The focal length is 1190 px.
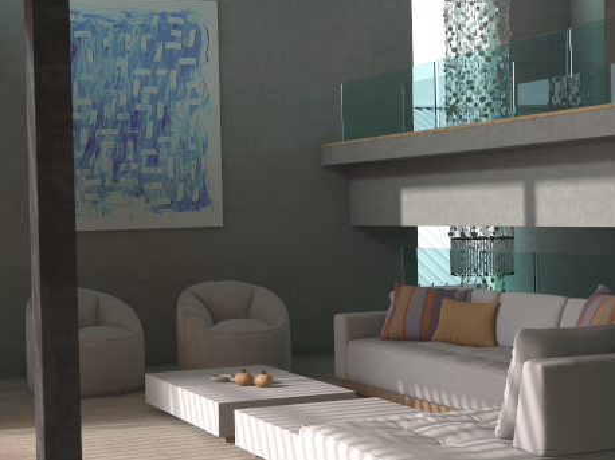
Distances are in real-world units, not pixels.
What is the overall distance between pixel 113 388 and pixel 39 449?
16.9ft

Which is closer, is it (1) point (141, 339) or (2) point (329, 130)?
(1) point (141, 339)

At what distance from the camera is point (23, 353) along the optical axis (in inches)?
394

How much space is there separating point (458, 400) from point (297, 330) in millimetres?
3810

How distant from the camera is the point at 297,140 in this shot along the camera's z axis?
11093 millimetres

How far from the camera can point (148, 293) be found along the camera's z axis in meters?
10.5

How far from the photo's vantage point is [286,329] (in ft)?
31.1

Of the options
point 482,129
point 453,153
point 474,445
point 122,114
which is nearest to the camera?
point 474,445

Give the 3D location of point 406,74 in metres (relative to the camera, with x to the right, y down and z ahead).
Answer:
(0.82, -1.32, 10.13)

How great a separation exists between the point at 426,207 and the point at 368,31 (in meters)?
2.20

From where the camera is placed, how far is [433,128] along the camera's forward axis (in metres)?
9.77

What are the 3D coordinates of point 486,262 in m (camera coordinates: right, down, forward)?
(1.50, 0.27, 10.21)

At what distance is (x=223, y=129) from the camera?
35.4 feet

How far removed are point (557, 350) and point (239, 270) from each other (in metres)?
6.15

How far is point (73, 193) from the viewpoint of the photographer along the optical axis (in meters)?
3.72

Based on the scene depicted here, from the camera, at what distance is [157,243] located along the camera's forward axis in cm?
1052

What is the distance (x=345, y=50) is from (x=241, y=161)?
4.97 feet

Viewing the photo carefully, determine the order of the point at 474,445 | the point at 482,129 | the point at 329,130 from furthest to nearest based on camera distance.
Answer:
the point at 329,130, the point at 482,129, the point at 474,445

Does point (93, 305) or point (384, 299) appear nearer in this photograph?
point (93, 305)

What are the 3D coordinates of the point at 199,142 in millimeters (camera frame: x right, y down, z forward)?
(-976, -787, 10645)

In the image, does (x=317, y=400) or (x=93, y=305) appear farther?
(x=93, y=305)

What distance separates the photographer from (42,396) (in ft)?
12.1

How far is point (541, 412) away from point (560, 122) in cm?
357
